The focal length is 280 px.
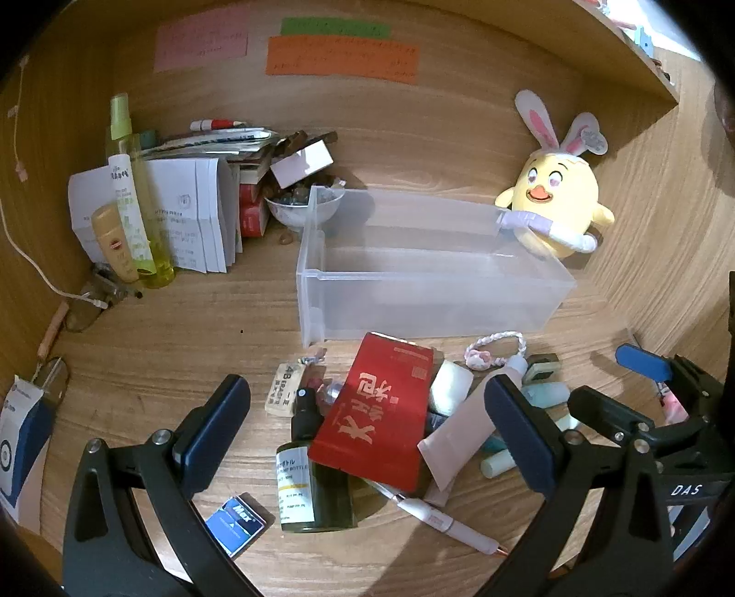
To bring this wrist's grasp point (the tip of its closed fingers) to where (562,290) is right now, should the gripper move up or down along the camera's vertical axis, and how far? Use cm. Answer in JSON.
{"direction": "up", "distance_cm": 4.2}

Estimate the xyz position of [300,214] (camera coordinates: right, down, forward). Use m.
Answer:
(-0.080, -0.099, 0.321)

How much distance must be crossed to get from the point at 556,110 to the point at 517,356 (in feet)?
1.48

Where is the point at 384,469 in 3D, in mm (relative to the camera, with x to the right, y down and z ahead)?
(8, 81, 115)

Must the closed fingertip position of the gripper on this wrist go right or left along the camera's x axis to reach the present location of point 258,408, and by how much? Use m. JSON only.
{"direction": "left", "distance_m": 0.079}

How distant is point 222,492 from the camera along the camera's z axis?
0.434 ft

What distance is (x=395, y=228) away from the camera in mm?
340

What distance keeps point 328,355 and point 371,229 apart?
174 millimetres

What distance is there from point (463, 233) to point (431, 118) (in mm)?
185

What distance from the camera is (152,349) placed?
0.20 metres

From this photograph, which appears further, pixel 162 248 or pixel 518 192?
pixel 518 192

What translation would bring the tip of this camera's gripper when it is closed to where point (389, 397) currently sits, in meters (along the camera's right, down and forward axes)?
(0.014, 0.027, 0.036)

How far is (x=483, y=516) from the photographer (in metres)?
0.14

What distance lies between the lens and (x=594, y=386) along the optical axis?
0.715 feet

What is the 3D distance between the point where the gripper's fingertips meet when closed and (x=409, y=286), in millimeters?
88

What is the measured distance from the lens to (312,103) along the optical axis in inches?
12.49

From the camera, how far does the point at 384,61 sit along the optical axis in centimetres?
28.6

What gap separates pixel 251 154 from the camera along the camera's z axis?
0.771 feet

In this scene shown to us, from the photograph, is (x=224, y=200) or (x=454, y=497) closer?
(x=454, y=497)

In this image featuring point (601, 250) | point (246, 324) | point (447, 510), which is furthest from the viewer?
point (601, 250)

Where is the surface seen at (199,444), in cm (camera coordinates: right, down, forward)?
(-4.8, 4.2, 6.2)

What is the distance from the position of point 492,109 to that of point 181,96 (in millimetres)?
472

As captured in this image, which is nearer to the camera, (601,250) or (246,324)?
(246,324)

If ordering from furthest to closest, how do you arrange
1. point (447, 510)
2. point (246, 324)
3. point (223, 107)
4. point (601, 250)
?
point (601, 250) > point (223, 107) > point (246, 324) > point (447, 510)

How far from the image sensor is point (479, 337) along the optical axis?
0.855 ft

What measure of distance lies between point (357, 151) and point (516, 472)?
16.80 inches

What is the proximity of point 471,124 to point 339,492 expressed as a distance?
18.76 inches
